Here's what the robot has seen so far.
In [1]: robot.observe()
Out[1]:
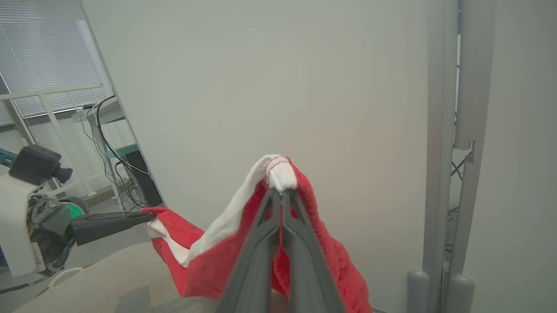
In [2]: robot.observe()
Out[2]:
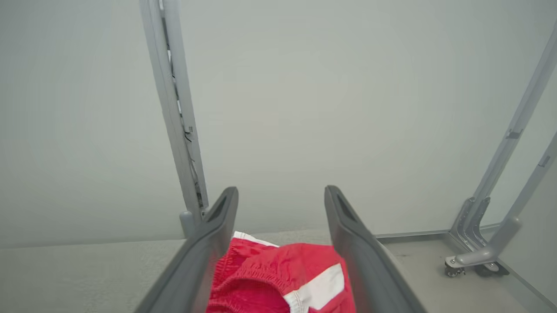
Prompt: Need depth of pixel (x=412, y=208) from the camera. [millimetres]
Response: 731 mm

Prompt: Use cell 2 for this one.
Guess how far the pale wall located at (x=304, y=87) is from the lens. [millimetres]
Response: 514 mm

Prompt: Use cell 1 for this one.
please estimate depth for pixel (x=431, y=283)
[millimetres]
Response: 399 mm

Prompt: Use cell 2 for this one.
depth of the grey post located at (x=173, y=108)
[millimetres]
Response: 517 mm

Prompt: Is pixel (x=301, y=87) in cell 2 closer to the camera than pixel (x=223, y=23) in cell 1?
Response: nope

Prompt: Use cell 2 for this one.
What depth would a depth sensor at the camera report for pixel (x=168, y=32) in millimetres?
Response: 437 mm

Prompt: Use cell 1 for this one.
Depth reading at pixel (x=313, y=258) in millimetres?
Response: 65 mm

